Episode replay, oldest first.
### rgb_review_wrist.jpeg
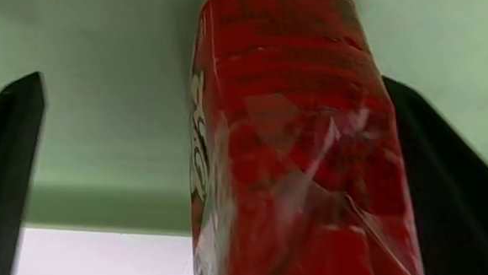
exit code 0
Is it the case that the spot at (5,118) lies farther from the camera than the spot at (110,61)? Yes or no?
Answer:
No
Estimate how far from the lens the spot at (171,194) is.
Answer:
0.18 m
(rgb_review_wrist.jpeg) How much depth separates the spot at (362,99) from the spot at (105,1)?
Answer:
0.03 m
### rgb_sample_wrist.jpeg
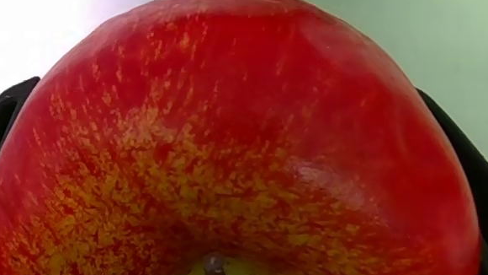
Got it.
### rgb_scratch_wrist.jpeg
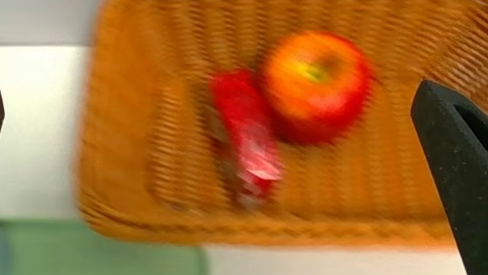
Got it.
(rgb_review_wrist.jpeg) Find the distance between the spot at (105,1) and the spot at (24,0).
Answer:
0.02 m
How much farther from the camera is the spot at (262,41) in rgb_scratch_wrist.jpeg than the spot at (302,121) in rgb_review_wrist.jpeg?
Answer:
0.35 m
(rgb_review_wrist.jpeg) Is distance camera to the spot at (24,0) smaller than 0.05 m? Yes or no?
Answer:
No
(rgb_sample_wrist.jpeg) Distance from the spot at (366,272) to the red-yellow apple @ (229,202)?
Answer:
0.02 m
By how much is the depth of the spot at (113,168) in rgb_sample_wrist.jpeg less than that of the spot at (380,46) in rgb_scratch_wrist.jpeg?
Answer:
0.38 m
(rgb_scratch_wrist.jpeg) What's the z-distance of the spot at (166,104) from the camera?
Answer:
0.44 m
